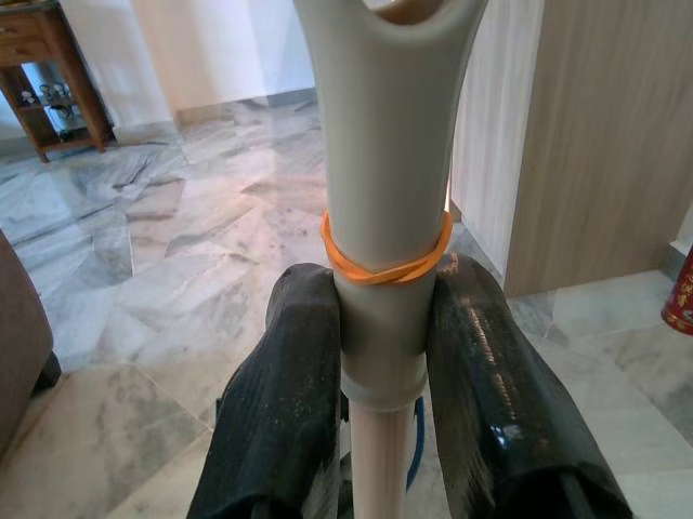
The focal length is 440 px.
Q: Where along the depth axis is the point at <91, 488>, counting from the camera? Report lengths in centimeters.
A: 87.4 cm.
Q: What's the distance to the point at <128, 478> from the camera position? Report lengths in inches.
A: 34.6 in.
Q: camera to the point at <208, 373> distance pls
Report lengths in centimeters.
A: 106.3 cm.
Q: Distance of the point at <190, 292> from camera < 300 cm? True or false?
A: True.
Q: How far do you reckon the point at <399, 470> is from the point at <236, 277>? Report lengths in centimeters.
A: 127.9 cm.
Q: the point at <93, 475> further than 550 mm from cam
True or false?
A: True.
